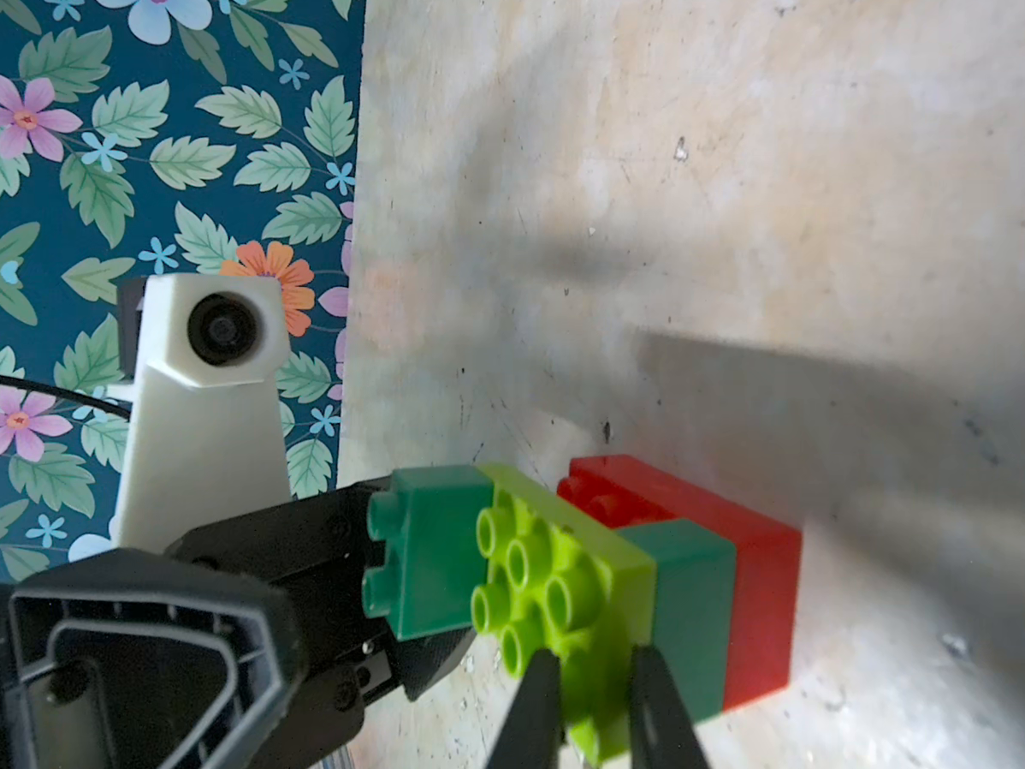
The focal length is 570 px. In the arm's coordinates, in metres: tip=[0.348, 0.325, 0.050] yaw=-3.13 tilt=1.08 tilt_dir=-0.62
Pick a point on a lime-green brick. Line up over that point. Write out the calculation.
Lime-green brick: at (559, 590)
Going straight down, the gripper lands at: (750, 628)
Error right in the picture ≈ 0.008 m (measured in the arm's xy plane; from this camera angle, the point appears left of the landing spot)
Error up in the picture ≈ 0.017 m
Picture right, in the arm's axes = (cos(yaw), sin(yaw)) = (cos(-3.13), sin(-3.13)) = (-1.000, -0.012)
Picture up, in the arm's axes = (-sin(yaw), cos(yaw)) = (0.012, -1.000)
Move = error right × picture right + error up × picture up = 0.008 × (-1.000, -0.012) + 0.017 × (0.012, -1.000) = (-0.008, -0.017) m
New position = tip + move = (0.348, 0.325) + (-0.008, -0.017) = (0.340, 0.308) m
Length of the move = √((-0.008)² + (-0.017)²) = 0.019 m
Lined up before moving (within 0.02 m)? 0.019 < 0.02, so yes
